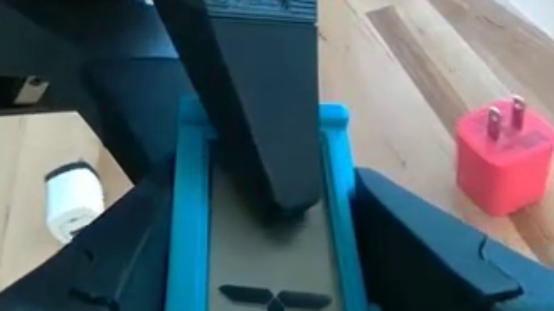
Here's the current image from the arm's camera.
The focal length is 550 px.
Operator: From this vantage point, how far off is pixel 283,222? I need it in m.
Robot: around 0.098m
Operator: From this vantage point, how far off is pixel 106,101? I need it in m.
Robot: around 0.118m
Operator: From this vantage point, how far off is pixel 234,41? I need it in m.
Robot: around 0.095m
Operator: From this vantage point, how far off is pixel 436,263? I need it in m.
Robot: around 0.074m
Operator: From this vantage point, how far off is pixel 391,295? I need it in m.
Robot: around 0.088m
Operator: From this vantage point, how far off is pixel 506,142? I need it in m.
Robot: around 0.252m
